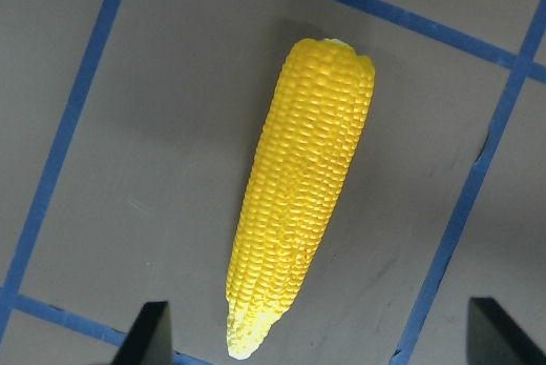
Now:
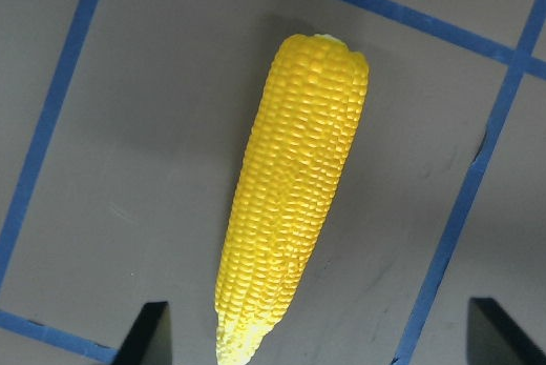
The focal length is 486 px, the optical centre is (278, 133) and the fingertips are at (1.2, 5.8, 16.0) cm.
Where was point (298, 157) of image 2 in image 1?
[307, 154]
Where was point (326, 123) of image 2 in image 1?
[333, 123]
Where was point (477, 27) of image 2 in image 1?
[480, 33]
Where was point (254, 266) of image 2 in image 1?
[264, 257]
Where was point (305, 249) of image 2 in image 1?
[312, 242]
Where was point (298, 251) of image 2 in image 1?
[305, 244]
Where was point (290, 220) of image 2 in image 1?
[298, 214]
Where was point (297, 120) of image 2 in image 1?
[306, 119]
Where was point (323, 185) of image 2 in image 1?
[330, 182]
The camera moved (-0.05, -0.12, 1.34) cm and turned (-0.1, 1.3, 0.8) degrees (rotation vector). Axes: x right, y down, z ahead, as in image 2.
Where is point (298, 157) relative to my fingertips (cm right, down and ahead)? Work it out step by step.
In image 1: (307, 154)
Lens distortion: small
Without the rotation = (307, 154) rotated by (0.1, -1.3, -0.8) degrees = (296, 153)
Parallax in y = 153 − 157 = -4 px, too small to triangulate
Depth by eye ≈ 22.9 cm
Right of the camera = (x − centre x) × depth ÷ focal length = (298 − 278) × 22.9 ÷ 486 = 0.9 cm
Down from the camera = (y − centre y) × depth ÷ focal length = (157 − 133) × 22.9 ÷ 486 = 1.1 cm
From the fingertips = (right, down, depth) − fingertips = (0.9, 1.1, 22.9) − (1.2, 5.8, 16.0) = (-0.3, -4.7, 6.9) cm
Between the fingers? no
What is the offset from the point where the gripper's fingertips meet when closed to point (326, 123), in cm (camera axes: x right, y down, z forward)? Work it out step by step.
In image 1: (333, 123)
Lens distortion: small
Without the rotation = (333, 123) rotated by (0.1, -1.3, -0.8) degrees = (322, 121)
Parallax in x = 322 − 326 = -4 px, too small to triangulate
Depth by eye ≈ 22.8 cm
Right of the camera = (x − centre x) × depth ÷ focal length = (326 − 278) × 22.8 ÷ 486 = 2.3 cm
Down from the camera = (y − centre y) × depth ÷ focal length = (123 − 133) × 22.8 ÷ 486 = -0.5 cm
From the fingertips = (right, down, depth) − fingertips = (2.3, -0.5, 22.8) − (1.2, 5.8, 16.0) = (1.1, -6.3, 6.8) cm
Between the fingers? no
